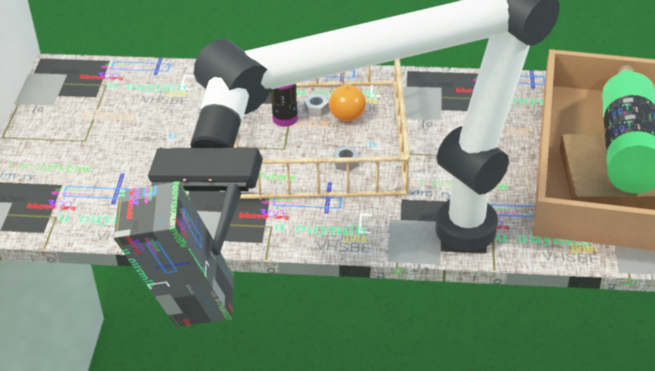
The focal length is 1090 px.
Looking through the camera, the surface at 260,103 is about 1.45 meters away.
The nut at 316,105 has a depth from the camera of 1.92 meters.
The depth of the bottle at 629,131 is 1.68 meters.
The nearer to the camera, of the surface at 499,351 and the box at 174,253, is the box at 174,253.
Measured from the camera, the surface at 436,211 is 1.75 meters away.
